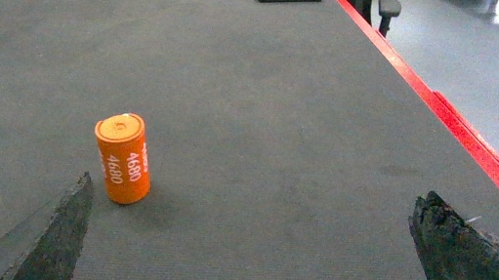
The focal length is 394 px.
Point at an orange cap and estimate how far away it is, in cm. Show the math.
Location: (122, 158)
Edge pixels: (118, 114), (127, 204)
Apparent span = sqrt((127 - 118)^2 + (204 - 114)^2) = 90 px
Physical span: about 8.8 cm
Distance = focal length * physical span / apparent span = 394 * 8.8 / 90 = 38.5 cm
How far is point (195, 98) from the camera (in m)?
0.569
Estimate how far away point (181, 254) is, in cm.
33.7
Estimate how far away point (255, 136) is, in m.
0.488
